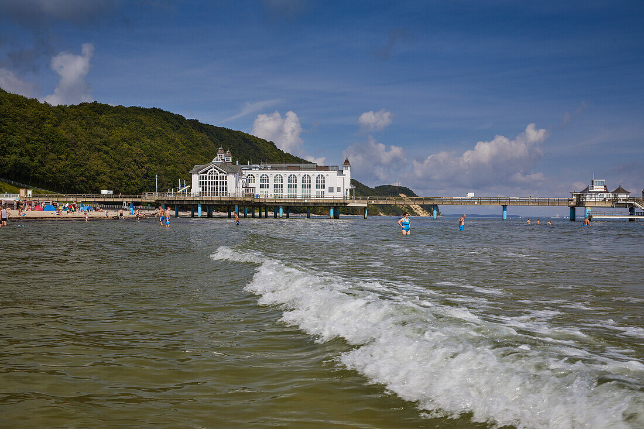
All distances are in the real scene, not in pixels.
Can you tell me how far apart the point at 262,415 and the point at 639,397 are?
2.98m

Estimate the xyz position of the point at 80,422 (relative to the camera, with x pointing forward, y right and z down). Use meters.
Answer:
(3.20, -1.82, 1.57)

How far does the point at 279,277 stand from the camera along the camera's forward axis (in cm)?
1051

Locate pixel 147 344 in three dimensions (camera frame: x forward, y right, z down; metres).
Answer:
(5.25, -2.16, 1.61)

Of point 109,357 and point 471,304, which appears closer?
point 109,357

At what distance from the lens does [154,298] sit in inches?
317

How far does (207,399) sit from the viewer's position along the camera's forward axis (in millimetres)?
3715

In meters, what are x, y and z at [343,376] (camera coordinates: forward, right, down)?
(4.40, 0.23, 1.68)

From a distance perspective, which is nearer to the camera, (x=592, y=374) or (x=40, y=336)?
(x=592, y=374)

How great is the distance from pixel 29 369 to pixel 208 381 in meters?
1.83

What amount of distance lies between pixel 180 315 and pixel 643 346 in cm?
637

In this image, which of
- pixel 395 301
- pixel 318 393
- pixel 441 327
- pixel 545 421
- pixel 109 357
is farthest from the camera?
pixel 395 301

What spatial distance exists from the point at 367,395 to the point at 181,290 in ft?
20.2

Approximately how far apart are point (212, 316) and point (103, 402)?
331cm

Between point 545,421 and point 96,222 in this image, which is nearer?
point 545,421

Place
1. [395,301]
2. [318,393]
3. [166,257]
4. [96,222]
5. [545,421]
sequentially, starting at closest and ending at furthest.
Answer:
1. [545,421]
2. [318,393]
3. [395,301]
4. [166,257]
5. [96,222]

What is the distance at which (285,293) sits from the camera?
8828 millimetres

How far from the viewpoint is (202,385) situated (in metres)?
4.02

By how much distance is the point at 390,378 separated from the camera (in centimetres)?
432

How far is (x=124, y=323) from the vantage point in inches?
245

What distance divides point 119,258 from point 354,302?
405 inches

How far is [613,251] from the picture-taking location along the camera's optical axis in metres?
18.8

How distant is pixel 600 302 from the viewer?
7676 millimetres
